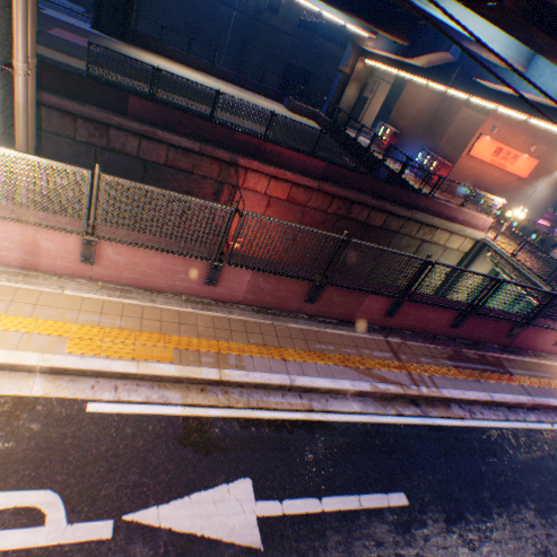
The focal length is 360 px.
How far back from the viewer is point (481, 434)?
7999 mm

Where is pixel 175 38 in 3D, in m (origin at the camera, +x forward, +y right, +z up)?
(40.58, -11.38, 26.09)

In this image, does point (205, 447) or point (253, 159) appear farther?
point (253, 159)

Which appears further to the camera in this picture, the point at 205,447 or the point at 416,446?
the point at 416,446

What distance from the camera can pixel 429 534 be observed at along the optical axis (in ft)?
18.1

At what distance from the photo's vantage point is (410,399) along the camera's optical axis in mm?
7978

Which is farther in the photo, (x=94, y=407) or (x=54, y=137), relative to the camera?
(x=54, y=137)

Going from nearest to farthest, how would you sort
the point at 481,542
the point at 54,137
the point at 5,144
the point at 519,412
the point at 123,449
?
the point at 123,449, the point at 481,542, the point at 5,144, the point at 519,412, the point at 54,137

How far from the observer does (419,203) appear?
20838 mm

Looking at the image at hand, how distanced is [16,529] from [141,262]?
4.37 m

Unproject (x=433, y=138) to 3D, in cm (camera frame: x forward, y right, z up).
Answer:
(3197, 1308, 1181)

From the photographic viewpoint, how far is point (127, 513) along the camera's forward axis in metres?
4.17

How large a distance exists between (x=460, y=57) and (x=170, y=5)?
104 feet

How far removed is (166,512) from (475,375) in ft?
27.2

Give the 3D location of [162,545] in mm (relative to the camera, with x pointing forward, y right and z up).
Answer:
(4055, -1379, -3150)

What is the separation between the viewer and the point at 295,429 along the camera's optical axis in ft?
20.2

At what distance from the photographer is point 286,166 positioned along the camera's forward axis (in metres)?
17.7

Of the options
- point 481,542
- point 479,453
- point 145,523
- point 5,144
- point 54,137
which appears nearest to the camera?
point 145,523

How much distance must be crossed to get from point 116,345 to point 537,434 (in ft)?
32.1

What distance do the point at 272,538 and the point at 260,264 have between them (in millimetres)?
4887

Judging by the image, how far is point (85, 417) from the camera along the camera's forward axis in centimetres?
491

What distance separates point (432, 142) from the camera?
105 feet

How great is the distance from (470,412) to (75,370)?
27.4 feet
